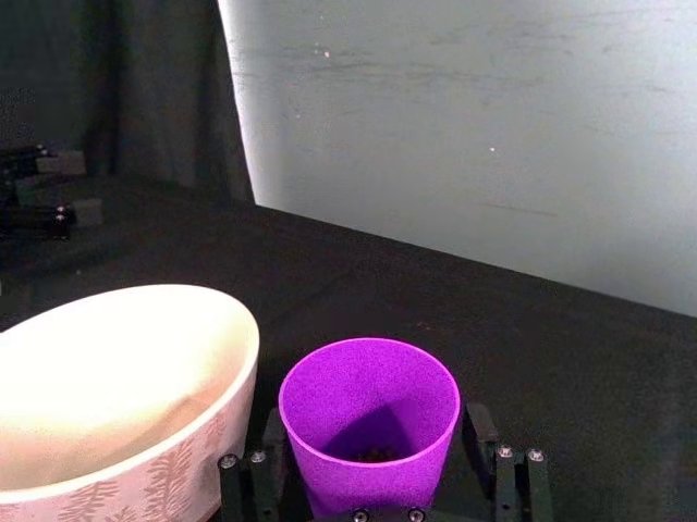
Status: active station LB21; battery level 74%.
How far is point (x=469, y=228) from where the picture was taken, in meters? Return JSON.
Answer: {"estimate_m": 0.741}
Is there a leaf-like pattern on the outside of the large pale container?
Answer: Yes, the outside of the large pale container bears a leaf-like pattern.
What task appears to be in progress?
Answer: The gripper appears to be holding a cup beside a larger container, possibly in order to pour out its contents.
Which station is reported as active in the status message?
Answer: Station LB21.
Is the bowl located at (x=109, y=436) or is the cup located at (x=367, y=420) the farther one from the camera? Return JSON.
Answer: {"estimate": "bowl"}
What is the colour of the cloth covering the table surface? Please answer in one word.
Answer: Black.
